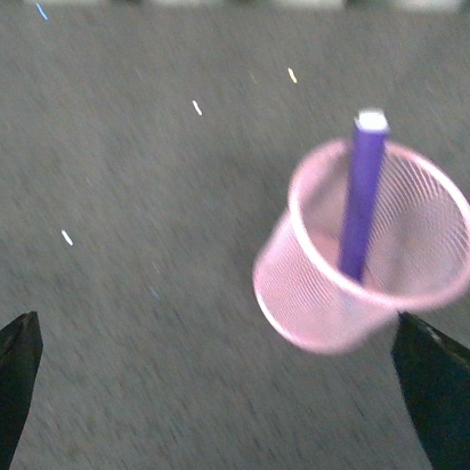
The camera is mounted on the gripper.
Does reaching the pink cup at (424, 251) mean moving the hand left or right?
The answer is right.
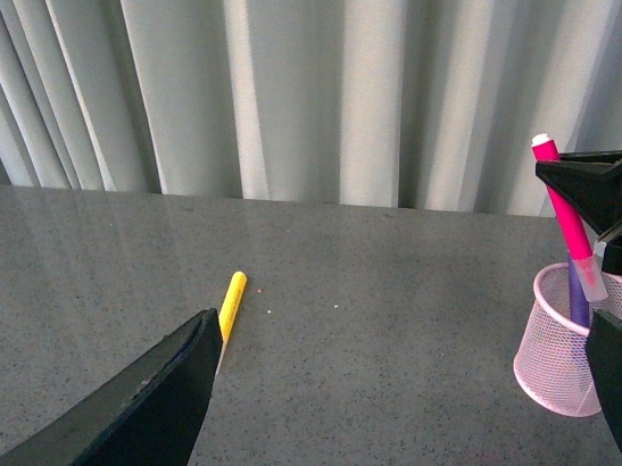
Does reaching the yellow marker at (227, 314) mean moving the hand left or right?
The answer is left.
